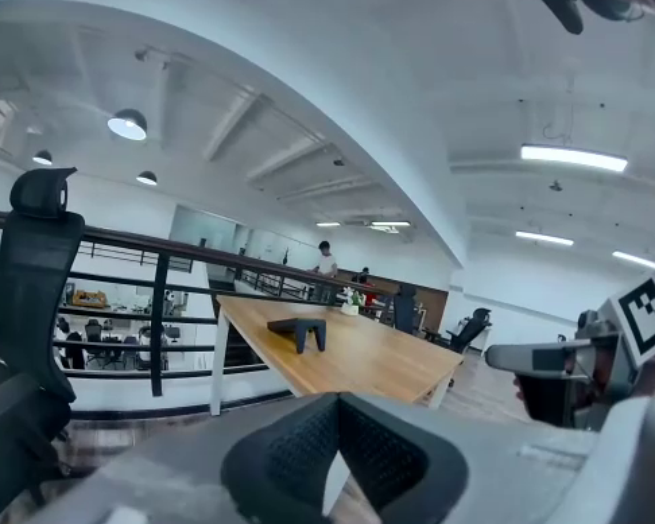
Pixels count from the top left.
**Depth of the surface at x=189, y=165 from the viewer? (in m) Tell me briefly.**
4.80 m from the camera.

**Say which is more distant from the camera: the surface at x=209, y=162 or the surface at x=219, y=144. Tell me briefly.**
The surface at x=209, y=162 is the farther one.

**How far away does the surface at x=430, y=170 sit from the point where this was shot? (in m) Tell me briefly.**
About 2.60 m.

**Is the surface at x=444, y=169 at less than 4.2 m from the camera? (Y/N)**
Y.

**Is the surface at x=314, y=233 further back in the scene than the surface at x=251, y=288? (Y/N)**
Y.

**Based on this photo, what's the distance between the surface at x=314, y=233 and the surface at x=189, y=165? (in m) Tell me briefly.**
Approximately 4.36 m.

